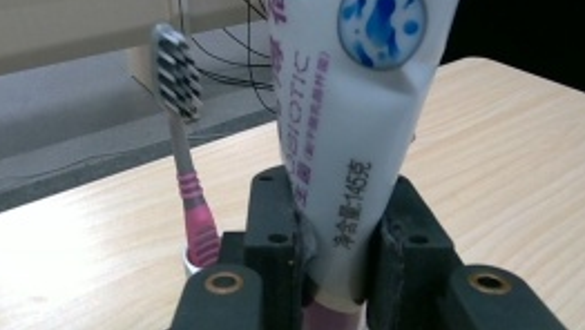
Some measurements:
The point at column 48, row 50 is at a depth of 4.6 feet.
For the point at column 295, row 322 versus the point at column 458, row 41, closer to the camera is the point at column 295, row 322.
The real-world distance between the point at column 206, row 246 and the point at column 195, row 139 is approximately 5.0 feet.
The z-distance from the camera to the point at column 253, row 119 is 5.8 feet.
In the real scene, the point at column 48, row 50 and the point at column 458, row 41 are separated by 3.8 feet, point to point.
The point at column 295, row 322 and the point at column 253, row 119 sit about 5.6 feet from each other.
